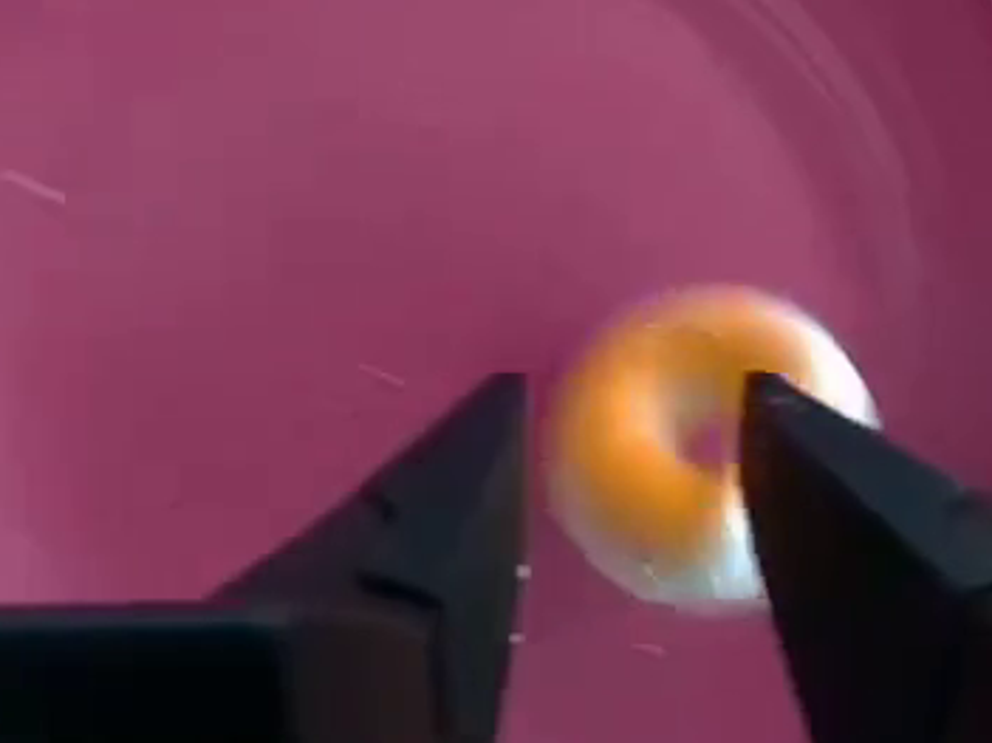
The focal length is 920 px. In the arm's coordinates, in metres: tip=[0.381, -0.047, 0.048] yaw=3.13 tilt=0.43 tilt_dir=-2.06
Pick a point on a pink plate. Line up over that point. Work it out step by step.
Pink plate: at (442, 40)
Spot straight below the gripper: (597, 385)
Offset right in the picture ≈ -0.020 m
Offset up in the picture ≈ 0.056 m
Picture right, in the arm's axes = (cos(yaw), sin(yaw)) = (cos(3.13), sin(3.13)) = (-1.000, 0.012)
Picture up, in the arm's axes = (-sin(yaw), cos(yaw)) = (-0.012, -1.000)
Move = offset right * picture right + offset up * picture up = -0.020 * (-1.000, 0.012) + 0.056 * (-0.012, -1.000) = (0.019, -0.056) m
Goal = tip + move = (0.381, -0.047) + (0.019, -0.056) = (0.400, -0.103) m
Distance to move = sqrt(0.019^2 + (-0.056)^2) = 0.059 m
Lined up to begin with (within 0.02 m)? 0.059 >= 0.02, so no
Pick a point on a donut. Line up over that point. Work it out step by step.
Donut: at (648, 507)
Spot straight below the gripper: (597, 385)
Offset right in the picture ≈ 0.005 m
Offset up in the picture ≈ -0.016 m
Picture right, in the arm's axes = (cos(yaw), sin(yaw)) = (cos(3.13), sin(3.13)) = (-1.000, 0.012)
Picture up, in the arm's axes = (-sin(yaw), cos(yaw)) = (-0.012, -1.000)
Move = offset right * picture right + offset up * picture up = 0.005 * (-1.000, 0.012) + (-0.016) * (-0.012, -1.000) = (-0.005, 0.016) m
Goal = tip + move = (0.381, -0.047) + (-0.005, 0.016) = (0.376, -0.031) m
Distance to move = sqrt((-0.005)^2 + 0.016^2) = 0.017 m
Lined up to begin with (within 0.02 m)? 0.017 < 0.02, so yes
